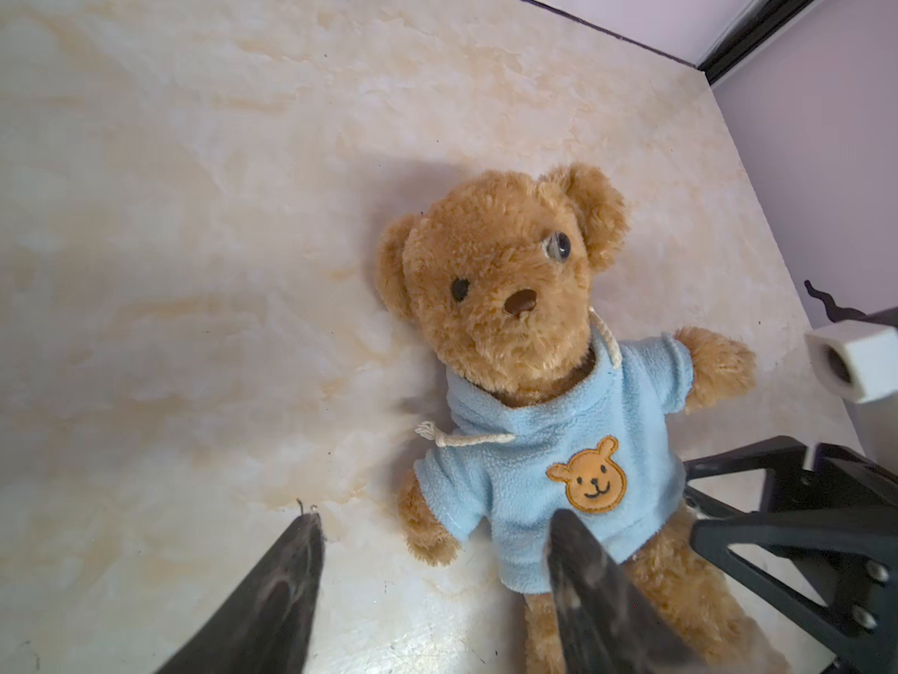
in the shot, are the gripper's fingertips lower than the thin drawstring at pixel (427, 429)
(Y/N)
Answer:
Y
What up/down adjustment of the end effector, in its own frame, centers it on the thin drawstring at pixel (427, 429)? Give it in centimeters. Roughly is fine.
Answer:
7 cm down
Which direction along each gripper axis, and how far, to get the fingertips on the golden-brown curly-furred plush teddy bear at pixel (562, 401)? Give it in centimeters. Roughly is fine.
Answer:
7 cm right, then 4 cm down, then 10 cm forward
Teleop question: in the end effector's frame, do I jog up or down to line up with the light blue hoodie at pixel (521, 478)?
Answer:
down
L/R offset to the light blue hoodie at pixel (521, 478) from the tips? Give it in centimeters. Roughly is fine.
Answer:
5 cm right
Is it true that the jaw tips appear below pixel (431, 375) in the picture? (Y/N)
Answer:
Y
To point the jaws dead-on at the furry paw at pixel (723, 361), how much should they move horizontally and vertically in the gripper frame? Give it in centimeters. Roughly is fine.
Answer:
17 cm right, then 3 cm down
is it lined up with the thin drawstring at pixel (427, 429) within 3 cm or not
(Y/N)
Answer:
N
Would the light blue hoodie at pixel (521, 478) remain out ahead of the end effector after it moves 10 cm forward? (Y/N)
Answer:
N
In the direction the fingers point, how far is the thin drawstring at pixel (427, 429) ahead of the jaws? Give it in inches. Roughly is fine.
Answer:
~5 in
